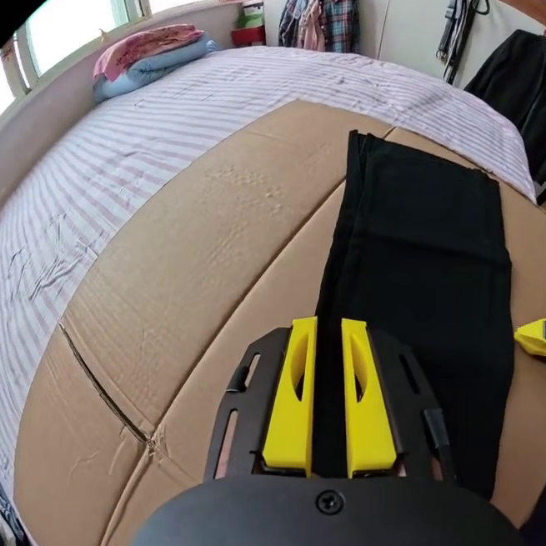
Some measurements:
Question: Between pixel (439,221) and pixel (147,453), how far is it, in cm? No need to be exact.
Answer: 52cm

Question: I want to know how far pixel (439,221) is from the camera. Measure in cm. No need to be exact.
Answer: 30cm

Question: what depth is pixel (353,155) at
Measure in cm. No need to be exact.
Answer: 40cm

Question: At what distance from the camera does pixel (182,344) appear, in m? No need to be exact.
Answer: 0.28m

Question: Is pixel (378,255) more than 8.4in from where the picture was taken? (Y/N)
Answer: Y

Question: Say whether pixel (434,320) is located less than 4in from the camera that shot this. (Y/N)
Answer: N

